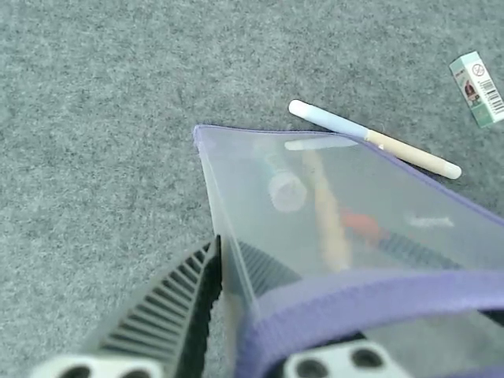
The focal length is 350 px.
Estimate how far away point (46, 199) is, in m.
0.253
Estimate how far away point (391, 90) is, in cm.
28.9
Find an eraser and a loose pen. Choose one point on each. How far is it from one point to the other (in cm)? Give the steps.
Eraser: at (476, 76), depth ~ 28.3 cm
Loose pen: at (371, 138), depth ~ 27.2 cm
Offset across the image ~ 10.0 cm
Depth offset = 28.3 - 27.2 = 1.1 cm
Distance = sqrt(offset across the image**2 + depth offset**2) = sqrt(10.0**2 + 1.1**2) = 10.1 cm
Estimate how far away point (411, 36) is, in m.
0.298
